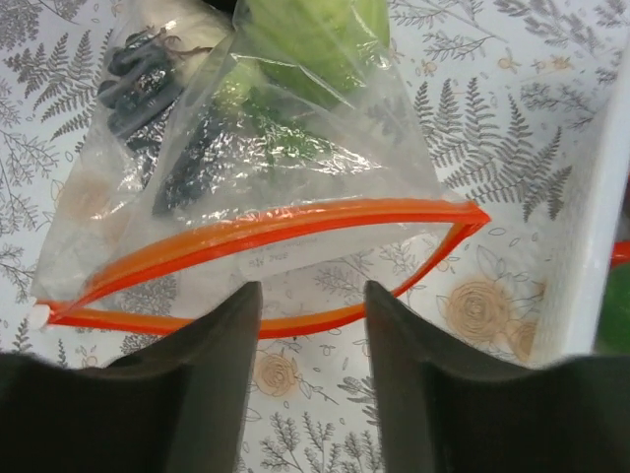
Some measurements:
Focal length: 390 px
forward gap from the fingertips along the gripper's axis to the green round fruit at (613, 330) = 1.5 centimeters
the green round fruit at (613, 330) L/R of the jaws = right
